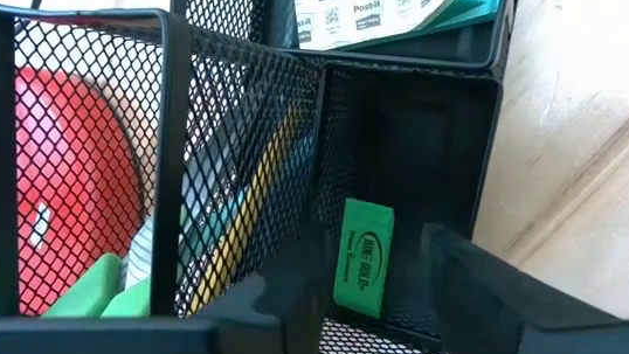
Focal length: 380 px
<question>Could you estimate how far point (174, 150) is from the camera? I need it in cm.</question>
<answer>7.2 centimetres</answer>
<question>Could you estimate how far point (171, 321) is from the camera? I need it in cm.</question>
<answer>3.6 centimetres</answer>
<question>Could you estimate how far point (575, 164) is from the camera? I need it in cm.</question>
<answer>12.2 centimetres</answer>
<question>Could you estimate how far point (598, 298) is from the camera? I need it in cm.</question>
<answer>12.3 centimetres</answer>
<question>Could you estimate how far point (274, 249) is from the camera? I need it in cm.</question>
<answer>12.1 centimetres</answer>
